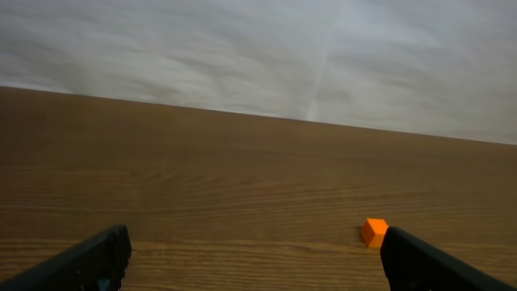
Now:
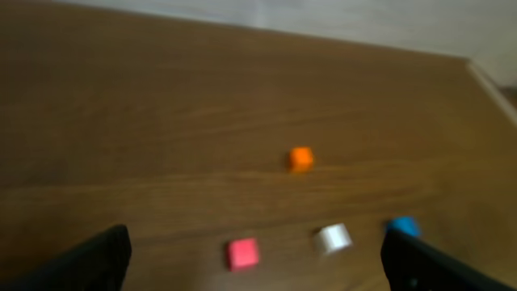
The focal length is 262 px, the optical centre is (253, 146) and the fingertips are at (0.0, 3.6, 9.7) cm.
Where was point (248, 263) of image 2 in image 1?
out of view
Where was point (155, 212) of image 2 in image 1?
[222, 277]
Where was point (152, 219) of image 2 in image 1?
[219, 283]
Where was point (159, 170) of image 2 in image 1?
[225, 234]
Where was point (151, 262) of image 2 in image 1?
out of view
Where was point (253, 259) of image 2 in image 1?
out of view
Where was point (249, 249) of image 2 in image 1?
out of view
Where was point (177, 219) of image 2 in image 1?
[245, 286]
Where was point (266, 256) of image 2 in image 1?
out of view
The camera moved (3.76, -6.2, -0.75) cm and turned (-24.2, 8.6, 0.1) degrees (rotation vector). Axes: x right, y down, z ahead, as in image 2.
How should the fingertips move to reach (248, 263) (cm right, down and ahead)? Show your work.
Match in image 1: out of view, so can't triangulate
Estimated depth ≈ 27.9 cm
Right of the camera ≈ -0.6 cm
Down from the camera ≈ 12.6 cm
From the fingertips = (right, down, depth) - fingertips = (-0.6, 12.6, 27.9) - (0.0, 3.6, 9.7) = (-0.6, 9.0, 18.2) cm
Between the fingers? no
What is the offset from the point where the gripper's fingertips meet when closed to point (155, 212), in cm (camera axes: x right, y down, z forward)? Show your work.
Match in image 1: (222, 277)
Lens distortion: small
Corrected for the turn = (222, 277) rotated by (24.2, -8.6, -0.1) degrees = (186, 158)
Shift in y = 158 - 212 = -54 px
Pixels from centre = 158 - 146 = 12 px
Depth = (focal length · move down - pixels from centre · move ahead) / shift = (262 · (-6.2) - 12 · (-0.75)) / (-54) = (-1624.4 - (-9)) / (-54) = -1615.4 / (-54) = 29.9 cm
Right of the camera = (x - centre x) · depth / focal length = (155 - 253) · 29.9 / 262 = -11.2 cm
Down from the camera = (y - centre y) · depth / focal length = (212 - 146) · 29.9 / 262 = 7.5 cm
From the fingertips = (right, down, depth) - fingertips = (-11.2, 7.5, 29.9) - (0.0, 3.6, 9.7) = (-11.2, 3.9, 20.2) cm
Between the fingers? no
